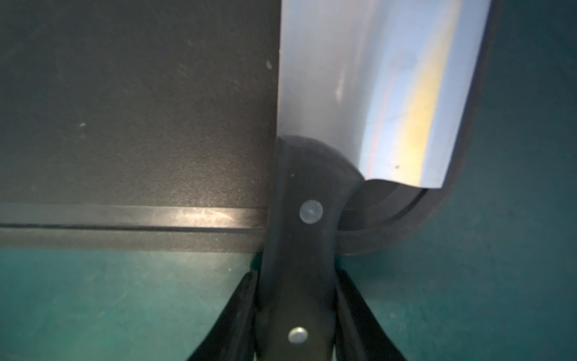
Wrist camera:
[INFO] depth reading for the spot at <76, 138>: 0.079 metres.
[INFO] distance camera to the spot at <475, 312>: 0.101 metres.
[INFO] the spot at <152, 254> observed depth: 0.093 metres.
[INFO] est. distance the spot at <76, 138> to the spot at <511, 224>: 0.186 metres.
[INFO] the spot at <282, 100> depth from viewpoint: 0.075 metres.
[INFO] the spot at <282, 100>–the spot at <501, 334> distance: 0.155 metres.
